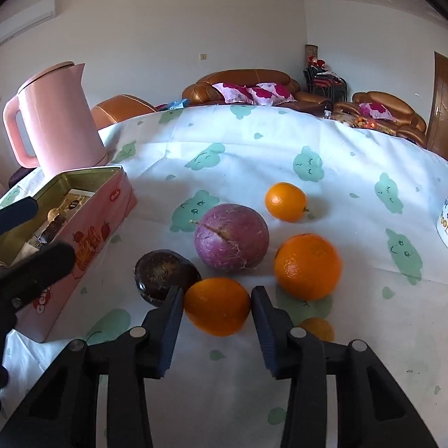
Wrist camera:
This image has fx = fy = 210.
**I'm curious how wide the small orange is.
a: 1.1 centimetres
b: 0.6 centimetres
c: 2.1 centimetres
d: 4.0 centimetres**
d

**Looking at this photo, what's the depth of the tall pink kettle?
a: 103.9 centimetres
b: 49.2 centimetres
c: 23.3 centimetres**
c

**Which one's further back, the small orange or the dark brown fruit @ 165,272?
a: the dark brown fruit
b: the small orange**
b

